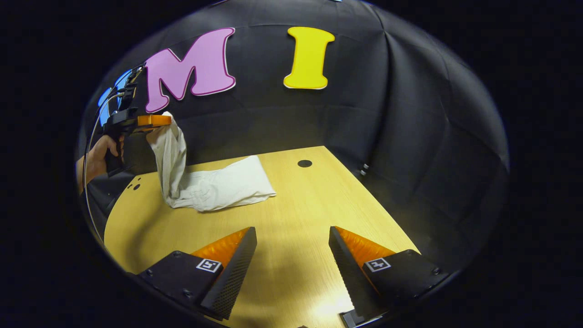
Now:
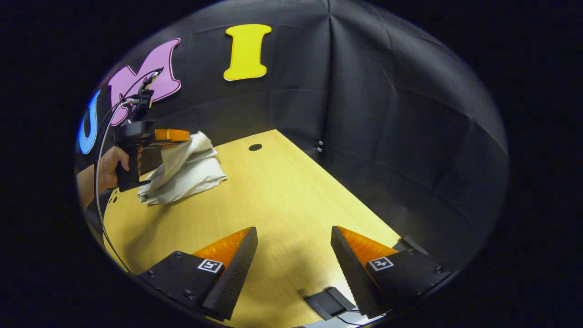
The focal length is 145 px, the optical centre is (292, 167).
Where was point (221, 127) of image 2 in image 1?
[272, 136]
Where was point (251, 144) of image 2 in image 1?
[300, 159]
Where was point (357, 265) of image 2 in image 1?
on the gripper
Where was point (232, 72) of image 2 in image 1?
[292, 79]
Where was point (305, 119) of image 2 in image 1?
[356, 139]
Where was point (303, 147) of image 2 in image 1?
[350, 169]
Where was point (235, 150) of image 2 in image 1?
[283, 163]
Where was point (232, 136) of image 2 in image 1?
[281, 148]
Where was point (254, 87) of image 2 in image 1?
[312, 98]
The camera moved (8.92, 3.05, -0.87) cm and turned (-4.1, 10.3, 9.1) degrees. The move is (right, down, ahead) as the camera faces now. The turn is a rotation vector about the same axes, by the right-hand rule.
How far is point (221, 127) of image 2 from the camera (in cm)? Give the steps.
Match in image 1: (272, 136)
Lens distortion: too large to triangulate
Estimated depth ≈ 54.0 cm
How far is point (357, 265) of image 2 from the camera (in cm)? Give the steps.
Match in image 1: it moves with the camera, so can't triangulate
Estimated depth ≈ 7.0 cm
